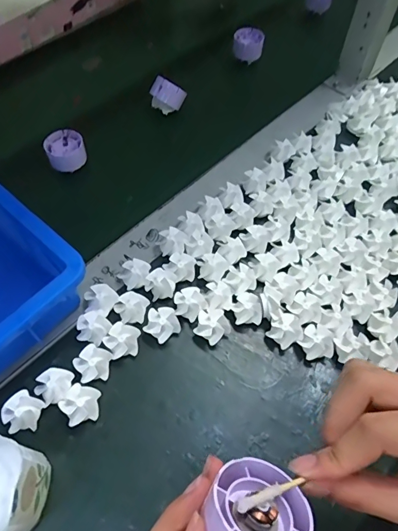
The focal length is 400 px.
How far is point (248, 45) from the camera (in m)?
0.62
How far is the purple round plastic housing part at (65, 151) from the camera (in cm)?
51.1
